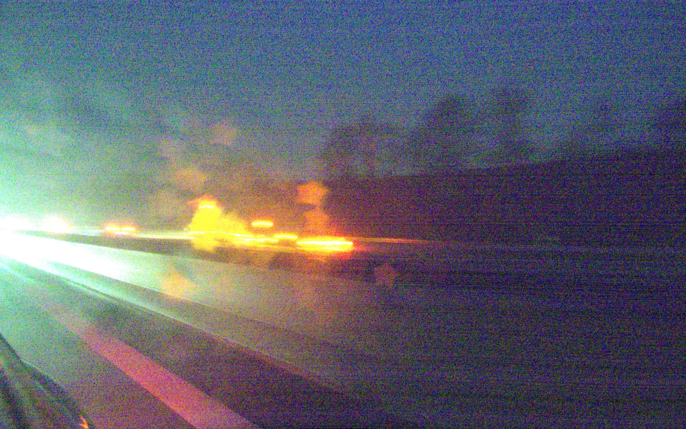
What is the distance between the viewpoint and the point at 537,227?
26.2 metres

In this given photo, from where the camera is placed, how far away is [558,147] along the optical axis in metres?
34.1

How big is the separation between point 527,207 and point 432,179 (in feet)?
35.4

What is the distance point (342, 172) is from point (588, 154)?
29.6 meters

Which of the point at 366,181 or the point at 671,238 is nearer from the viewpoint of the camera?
the point at 671,238

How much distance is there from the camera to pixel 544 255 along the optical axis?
22.2 metres

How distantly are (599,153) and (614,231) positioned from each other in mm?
6770

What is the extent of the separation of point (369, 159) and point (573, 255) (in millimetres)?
28370

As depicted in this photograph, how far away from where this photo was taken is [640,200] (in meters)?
24.4

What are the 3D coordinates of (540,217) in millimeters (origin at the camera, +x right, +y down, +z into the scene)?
(15948, 287, 28058)

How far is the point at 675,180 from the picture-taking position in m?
26.1

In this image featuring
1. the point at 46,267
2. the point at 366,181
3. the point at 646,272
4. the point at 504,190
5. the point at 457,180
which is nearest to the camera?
the point at 646,272

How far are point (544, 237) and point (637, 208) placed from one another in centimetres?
630

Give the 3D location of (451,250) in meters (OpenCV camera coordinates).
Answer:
(8.64, 2.75, 27.10)

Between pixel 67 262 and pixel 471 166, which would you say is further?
pixel 471 166

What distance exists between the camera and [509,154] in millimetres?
31252

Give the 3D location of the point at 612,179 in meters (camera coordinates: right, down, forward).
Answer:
(21.89, -2.64, 28.35)

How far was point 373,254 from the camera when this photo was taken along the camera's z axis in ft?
18.2

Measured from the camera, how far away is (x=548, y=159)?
102 ft

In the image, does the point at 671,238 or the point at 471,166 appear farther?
the point at 471,166

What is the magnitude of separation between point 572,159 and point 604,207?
234 inches

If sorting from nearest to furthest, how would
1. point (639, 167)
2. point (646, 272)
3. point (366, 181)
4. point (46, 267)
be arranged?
point (646, 272) → point (46, 267) → point (639, 167) → point (366, 181)

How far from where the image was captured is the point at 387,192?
4175 cm
